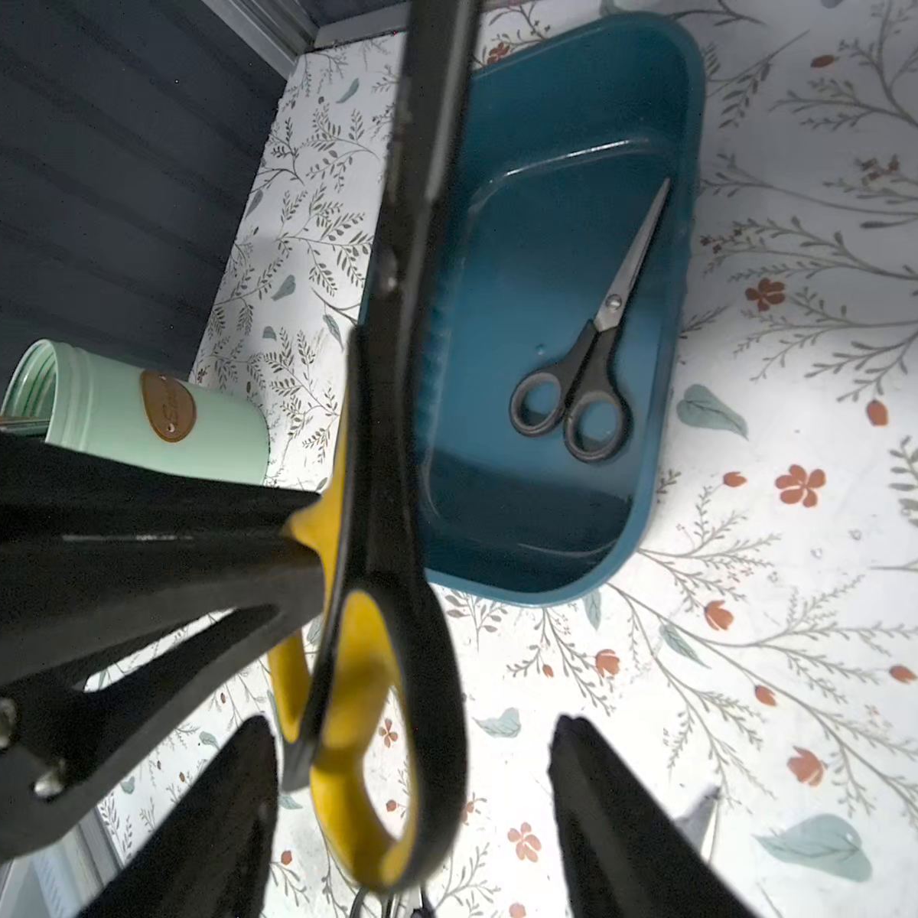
Which way does the pale green cup slide in the picture if it's pulled toward the scissors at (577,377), left or right?
Options: right | left
right
Suppose the pale green cup is pushed on its left side, camera view. Does it slide toward the scissors?
Options: no | yes
yes
